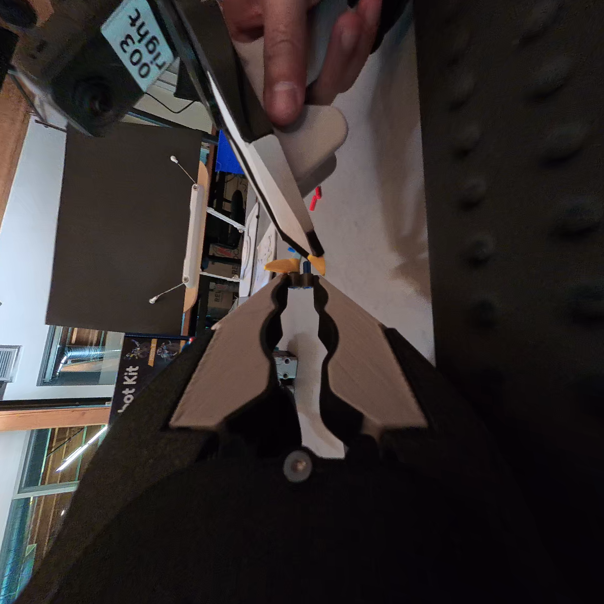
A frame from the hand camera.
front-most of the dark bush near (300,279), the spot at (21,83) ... The dark bush near (300,279).
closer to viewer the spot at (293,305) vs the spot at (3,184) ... The spot at (293,305).
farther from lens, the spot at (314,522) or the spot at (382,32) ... The spot at (382,32).
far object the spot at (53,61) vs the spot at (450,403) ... The spot at (53,61).
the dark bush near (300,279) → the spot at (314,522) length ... 11.0 centimetres.
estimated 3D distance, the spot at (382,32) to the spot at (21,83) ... 514.4 centimetres.
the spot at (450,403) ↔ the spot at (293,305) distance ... 25.2 centimetres.
